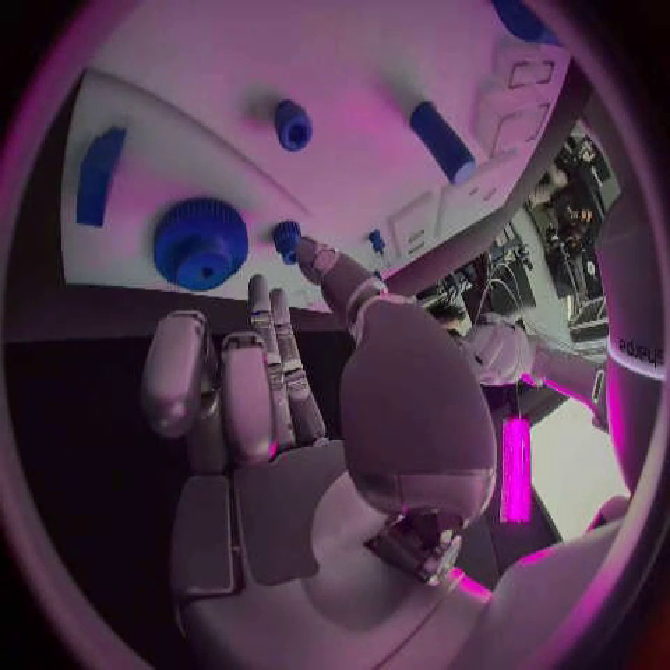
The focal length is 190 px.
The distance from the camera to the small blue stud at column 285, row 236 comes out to 5 inches.
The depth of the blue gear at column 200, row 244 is 3 inches.
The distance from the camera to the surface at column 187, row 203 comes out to 3 inches.
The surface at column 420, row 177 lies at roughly 5 inches from the camera.
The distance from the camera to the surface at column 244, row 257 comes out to 5 inches.
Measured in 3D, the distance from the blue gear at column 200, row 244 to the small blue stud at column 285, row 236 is 2 inches.
